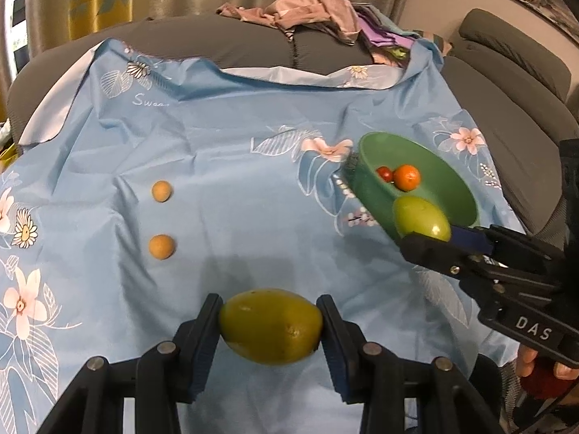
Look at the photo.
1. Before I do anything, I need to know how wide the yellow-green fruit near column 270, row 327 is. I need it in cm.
4.2 cm
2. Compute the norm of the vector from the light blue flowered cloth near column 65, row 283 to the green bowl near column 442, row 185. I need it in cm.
Around 55.4 cm, point to point.
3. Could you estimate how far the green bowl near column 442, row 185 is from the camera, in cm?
It's roughly 34.6 cm from the lens.
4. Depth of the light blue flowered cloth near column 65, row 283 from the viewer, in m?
Roughly 0.200 m.
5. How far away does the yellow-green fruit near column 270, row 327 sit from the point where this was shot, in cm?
Roughly 9.1 cm.
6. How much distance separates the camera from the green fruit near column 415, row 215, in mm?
Looks like 133 mm.
